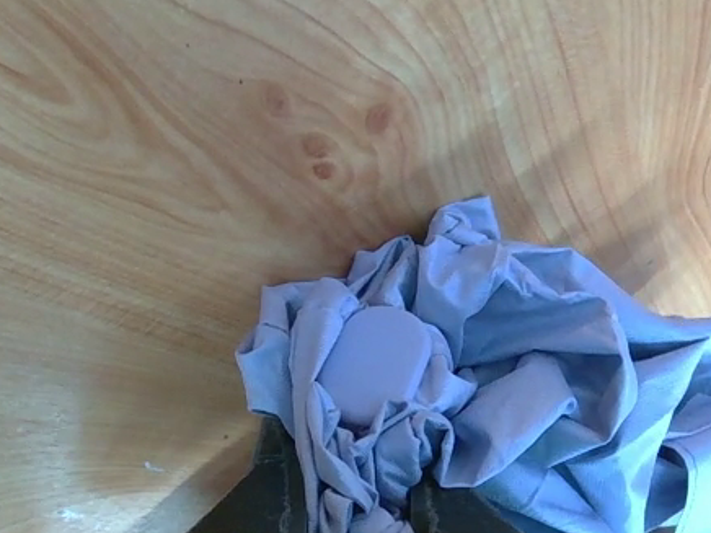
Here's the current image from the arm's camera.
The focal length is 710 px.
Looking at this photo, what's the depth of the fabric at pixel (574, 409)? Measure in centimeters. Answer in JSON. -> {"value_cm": 12.6}
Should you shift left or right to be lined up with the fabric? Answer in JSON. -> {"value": "right"}
